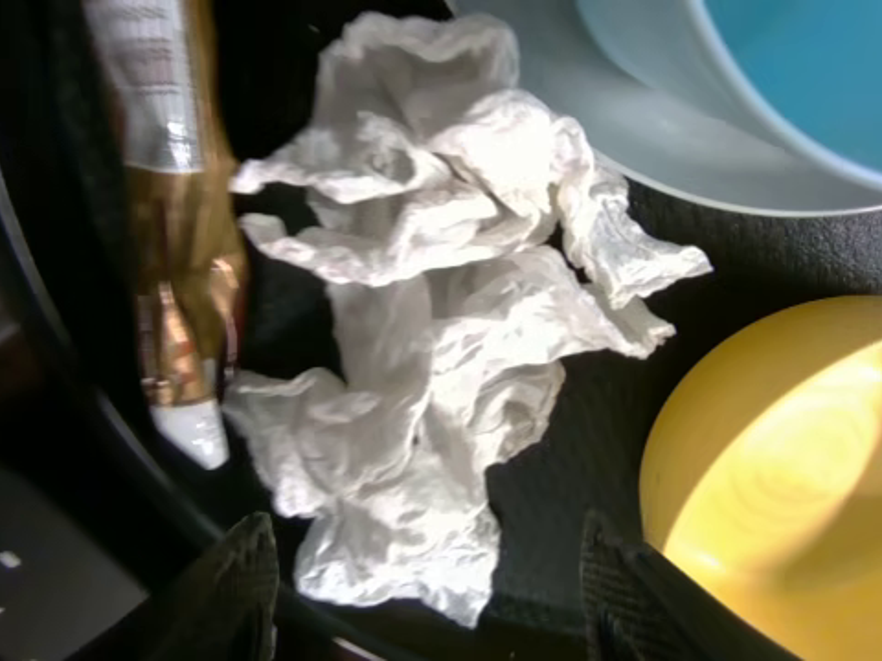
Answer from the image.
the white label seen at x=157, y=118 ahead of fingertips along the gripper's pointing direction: 4.5 cm.
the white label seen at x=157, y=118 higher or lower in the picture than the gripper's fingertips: Higher.
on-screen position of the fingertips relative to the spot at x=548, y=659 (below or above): Above.
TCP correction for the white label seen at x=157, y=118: 5.0 cm to the left / 5.9 cm up.
